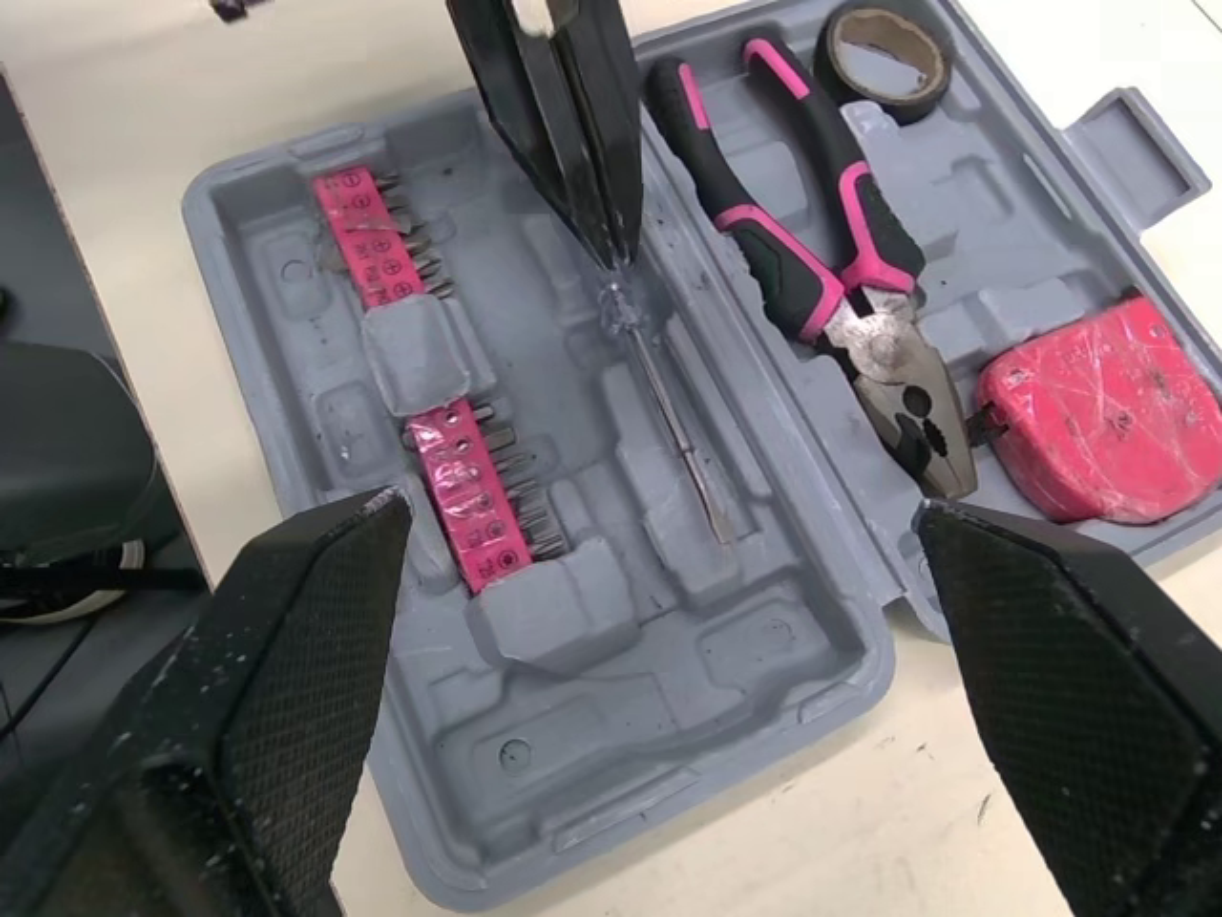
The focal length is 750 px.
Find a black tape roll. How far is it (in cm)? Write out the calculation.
Pixel: (898, 33)
Opposite edges: (822, 35), (950, 74)
Span in the image = sqrt((950 - 822)**2 + (74 - 35)**2) = 134 px
True span ~ 4.4 cm
Depth = focal length * true span / span in the image = 750 * 4.4 / 134 = 24.6 cm
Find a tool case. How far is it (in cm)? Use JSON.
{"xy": [579, 702], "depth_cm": 17.7}
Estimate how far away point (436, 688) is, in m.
0.18
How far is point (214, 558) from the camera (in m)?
0.19
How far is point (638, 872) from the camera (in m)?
0.17
